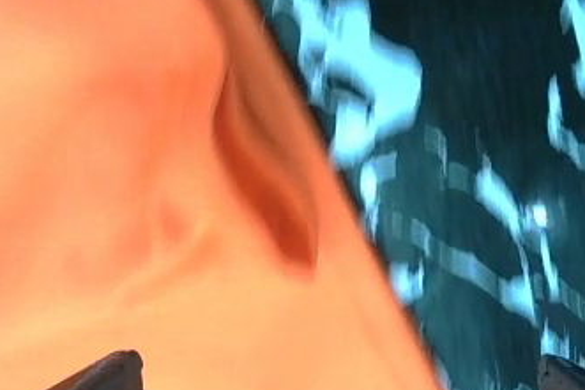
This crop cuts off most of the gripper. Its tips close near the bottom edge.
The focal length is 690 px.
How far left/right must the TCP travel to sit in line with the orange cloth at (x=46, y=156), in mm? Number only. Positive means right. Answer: -77
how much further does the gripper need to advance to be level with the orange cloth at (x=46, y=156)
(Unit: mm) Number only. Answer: 64
